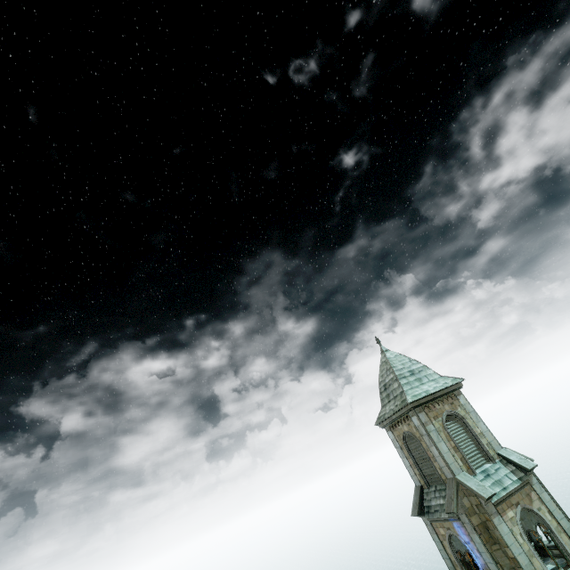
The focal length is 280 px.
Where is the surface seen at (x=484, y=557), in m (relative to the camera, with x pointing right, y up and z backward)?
(11.54, -15.71, -16.45)

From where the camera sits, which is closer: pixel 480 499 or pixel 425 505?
pixel 480 499

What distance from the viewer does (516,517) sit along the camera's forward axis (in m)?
16.8

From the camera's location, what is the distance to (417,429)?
20812 millimetres

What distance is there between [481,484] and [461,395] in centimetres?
627

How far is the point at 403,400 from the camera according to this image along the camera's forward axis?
70.5ft

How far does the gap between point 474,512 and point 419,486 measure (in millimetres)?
4486

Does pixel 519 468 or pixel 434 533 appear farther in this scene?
pixel 434 533

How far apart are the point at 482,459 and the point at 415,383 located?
6.03m

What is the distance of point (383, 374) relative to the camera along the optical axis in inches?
997

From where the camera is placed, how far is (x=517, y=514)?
1692 centimetres

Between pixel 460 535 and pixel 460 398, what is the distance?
8.52 meters

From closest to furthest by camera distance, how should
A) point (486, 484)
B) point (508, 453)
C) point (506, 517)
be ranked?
point (506, 517) → point (486, 484) → point (508, 453)

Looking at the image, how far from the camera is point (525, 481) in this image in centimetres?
1809

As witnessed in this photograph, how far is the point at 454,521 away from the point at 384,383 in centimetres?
961

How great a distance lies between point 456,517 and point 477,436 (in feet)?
17.7

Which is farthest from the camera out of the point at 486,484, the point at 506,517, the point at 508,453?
the point at 508,453

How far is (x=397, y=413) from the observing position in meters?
22.2

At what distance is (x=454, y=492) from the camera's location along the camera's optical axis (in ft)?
58.3

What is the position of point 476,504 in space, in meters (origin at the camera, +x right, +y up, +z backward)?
(11.62, -13.29, -17.25)

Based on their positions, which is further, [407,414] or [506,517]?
[407,414]

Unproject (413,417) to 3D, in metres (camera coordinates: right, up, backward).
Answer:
(9.48, -9.74, -20.98)

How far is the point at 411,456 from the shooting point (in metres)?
22.0
